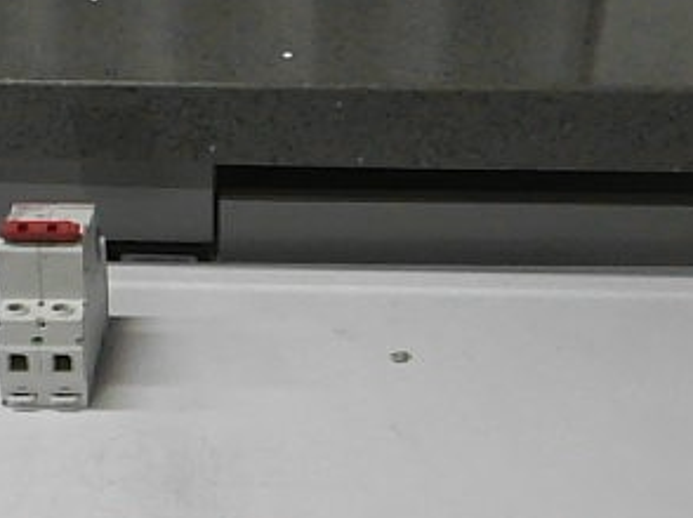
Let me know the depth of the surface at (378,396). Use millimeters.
Around 480 mm.
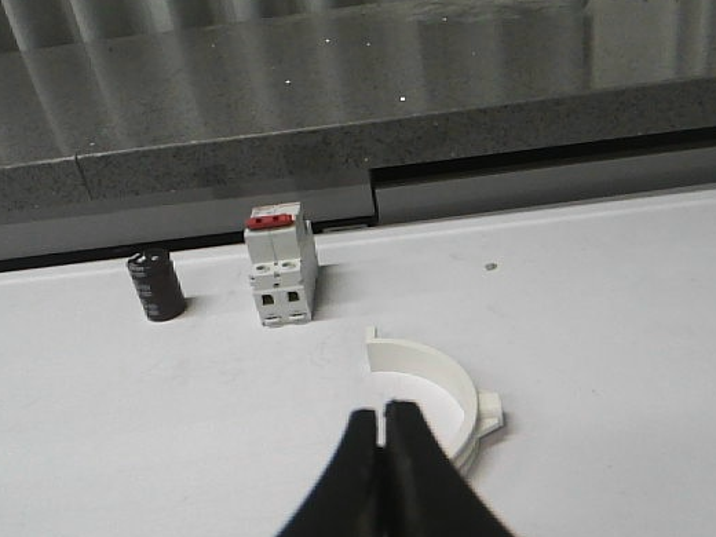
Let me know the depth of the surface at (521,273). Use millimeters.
Around 484 mm.
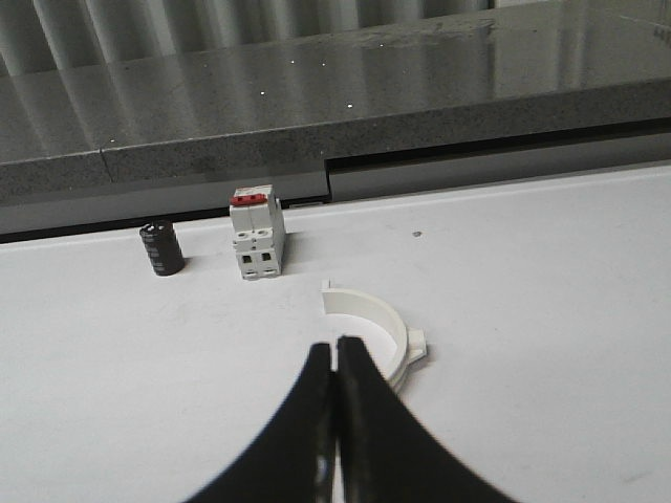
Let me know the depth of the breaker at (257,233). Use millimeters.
Around 457 mm.
